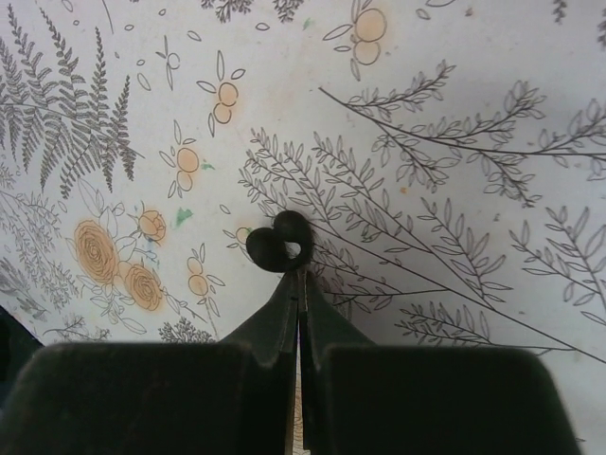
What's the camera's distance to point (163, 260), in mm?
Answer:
Point (163, 260) sits about 192mm away.
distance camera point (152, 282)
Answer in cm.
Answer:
About 20.0cm.
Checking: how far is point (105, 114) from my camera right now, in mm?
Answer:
I'd estimate 184mm.
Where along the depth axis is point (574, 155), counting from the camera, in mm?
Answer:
Close to 101mm.
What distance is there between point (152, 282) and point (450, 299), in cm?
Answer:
Approximately 15.0cm.
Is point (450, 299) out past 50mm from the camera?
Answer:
yes
